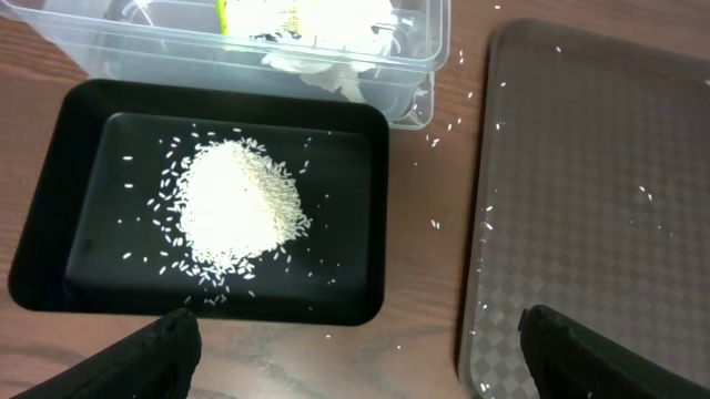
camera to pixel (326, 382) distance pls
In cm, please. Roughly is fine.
It's 29cm away.

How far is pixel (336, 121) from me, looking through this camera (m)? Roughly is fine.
0.33m.

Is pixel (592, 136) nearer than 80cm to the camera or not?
Yep

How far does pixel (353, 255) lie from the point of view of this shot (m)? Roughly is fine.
0.32m, roughly.

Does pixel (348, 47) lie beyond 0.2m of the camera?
Yep

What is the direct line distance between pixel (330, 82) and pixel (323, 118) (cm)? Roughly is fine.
About 5cm apart.

